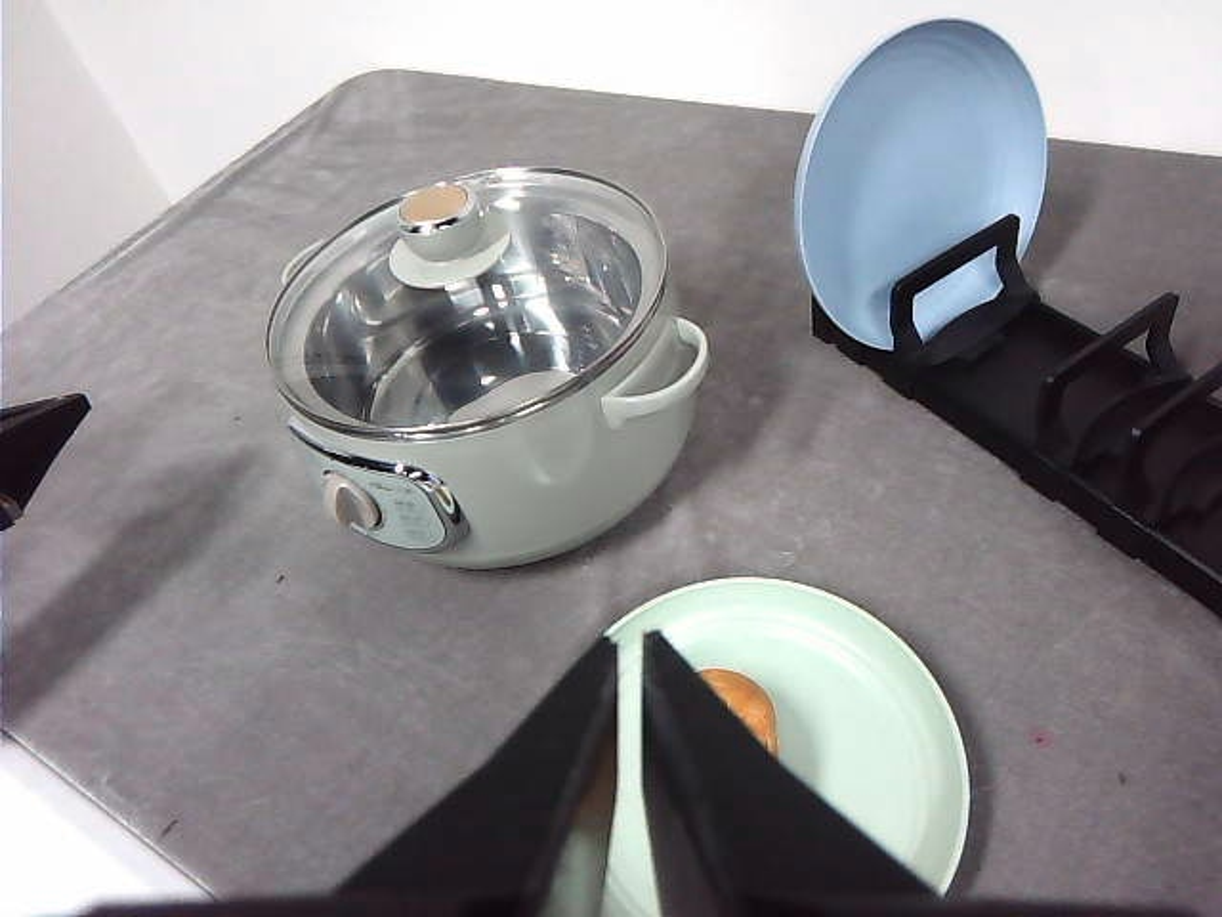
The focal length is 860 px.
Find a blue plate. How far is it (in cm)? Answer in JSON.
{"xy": [927, 144], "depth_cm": 55.9}
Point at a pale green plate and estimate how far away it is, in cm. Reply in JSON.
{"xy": [867, 730], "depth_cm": 42.9}
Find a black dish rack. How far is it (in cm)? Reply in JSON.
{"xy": [1003, 386], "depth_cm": 55.7}
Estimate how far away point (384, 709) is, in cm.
48.7
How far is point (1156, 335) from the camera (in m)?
0.504
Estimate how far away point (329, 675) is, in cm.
50.8
